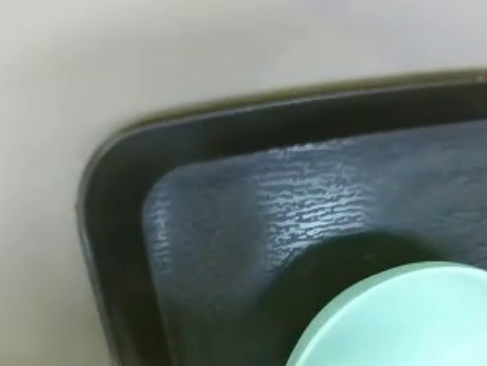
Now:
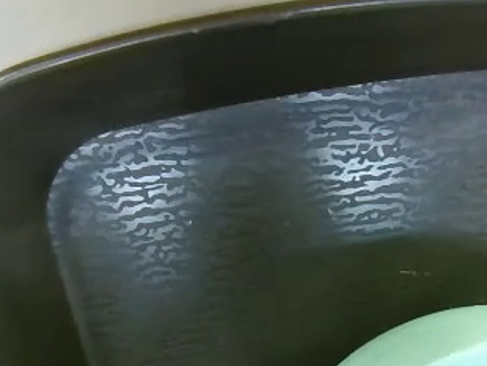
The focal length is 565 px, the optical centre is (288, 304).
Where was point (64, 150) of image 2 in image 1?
[154, 178]
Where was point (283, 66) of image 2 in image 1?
[290, 129]
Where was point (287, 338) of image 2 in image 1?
[291, 301]
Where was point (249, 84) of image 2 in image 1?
[269, 140]
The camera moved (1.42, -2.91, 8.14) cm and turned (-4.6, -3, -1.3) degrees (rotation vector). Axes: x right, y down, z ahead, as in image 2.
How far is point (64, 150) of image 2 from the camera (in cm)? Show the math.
In image 1: (154, 178)
Lens distortion: too large to triangulate
Estimated depth ~ 12.4 cm
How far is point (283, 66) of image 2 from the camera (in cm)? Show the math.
In image 1: (290, 129)
Lens distortion: too large to triangulate
Estimated depth ~ 11.8 cm
